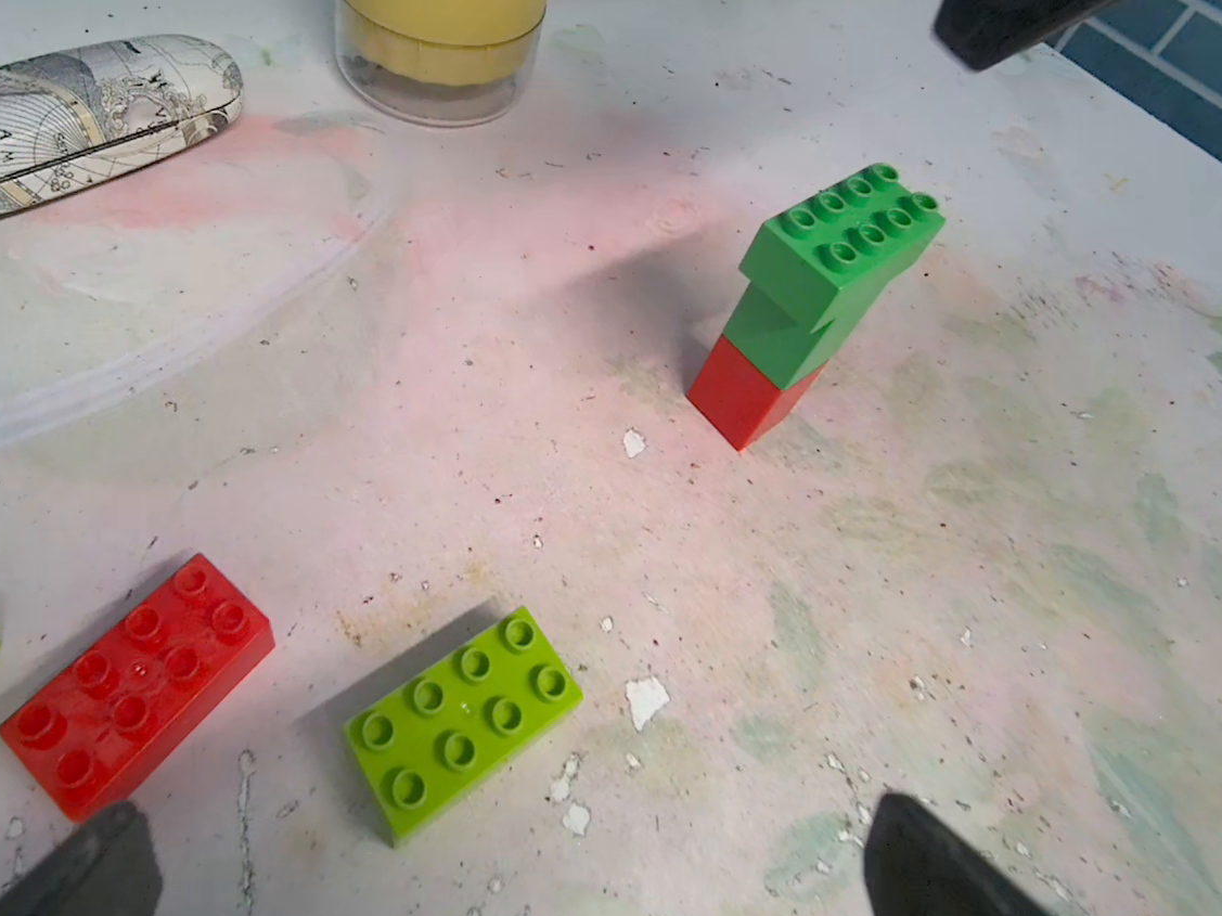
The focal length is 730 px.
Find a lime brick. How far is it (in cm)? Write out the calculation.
Location: (466, 714)
Edges: (369, 785), (558, 656)
Size in the image = √((558 - 369)² + (785 - 656)²) = 229 px
Real size ≈ 6.2 cm
Distance from the camera = focal length × real size / size in the image = 730 × 6.2 / 229 = 19.8 cm
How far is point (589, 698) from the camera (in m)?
0.234
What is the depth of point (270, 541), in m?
0.246
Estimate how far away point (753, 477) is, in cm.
29.2
